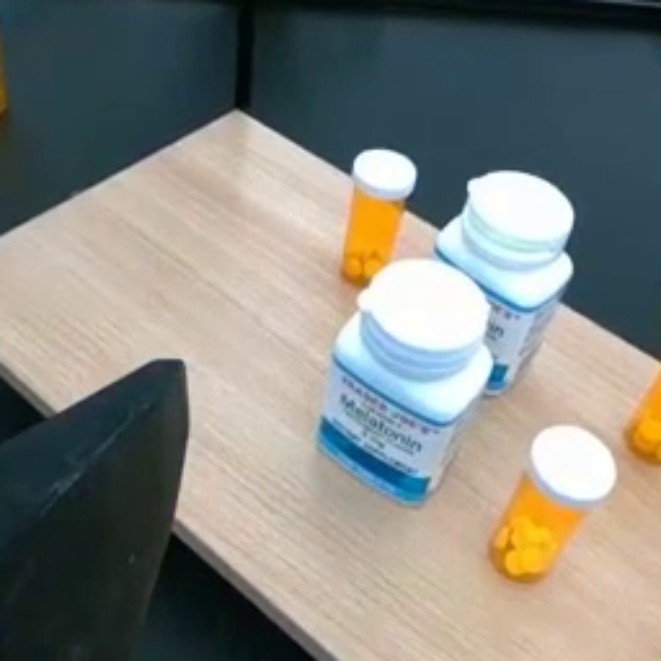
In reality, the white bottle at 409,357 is 4.9 cm wide.
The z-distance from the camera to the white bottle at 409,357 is 25.8 cm.
